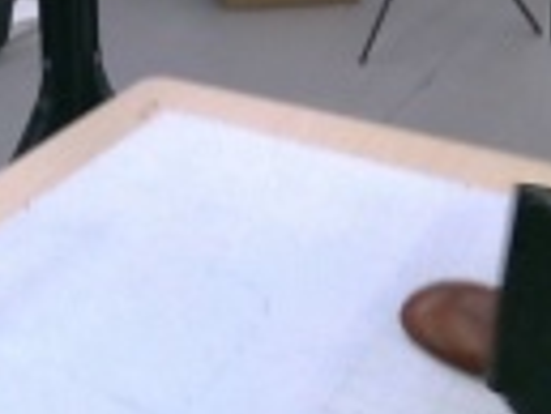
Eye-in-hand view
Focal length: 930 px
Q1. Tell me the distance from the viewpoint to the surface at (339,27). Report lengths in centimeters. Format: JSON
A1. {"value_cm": 284.1}

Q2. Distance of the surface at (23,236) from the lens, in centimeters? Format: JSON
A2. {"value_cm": 62.5}

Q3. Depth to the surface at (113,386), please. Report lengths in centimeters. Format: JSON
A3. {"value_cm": 50.6}

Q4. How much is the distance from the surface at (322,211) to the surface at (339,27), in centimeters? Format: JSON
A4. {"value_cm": 222.5}

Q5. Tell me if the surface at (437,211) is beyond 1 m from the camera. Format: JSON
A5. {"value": false}

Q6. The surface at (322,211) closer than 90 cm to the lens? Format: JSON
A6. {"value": true}

